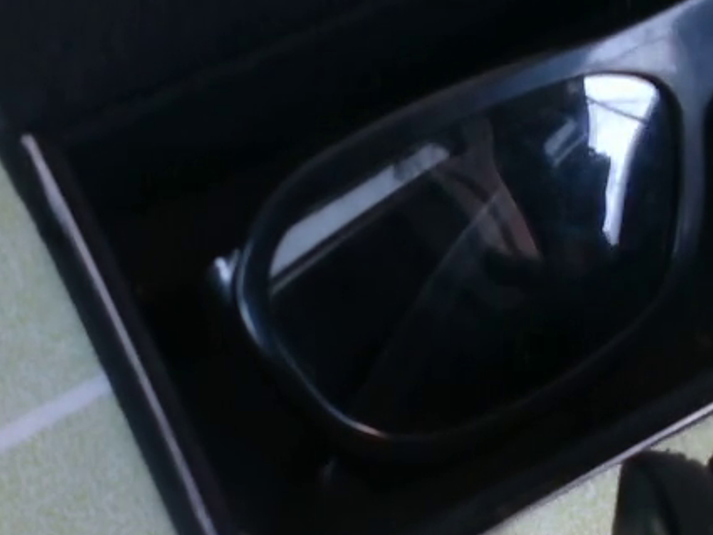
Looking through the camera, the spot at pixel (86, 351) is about 5.7 in away.
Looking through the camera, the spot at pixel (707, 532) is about 3.6 in away.
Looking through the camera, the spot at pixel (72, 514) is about 5.5 in away.
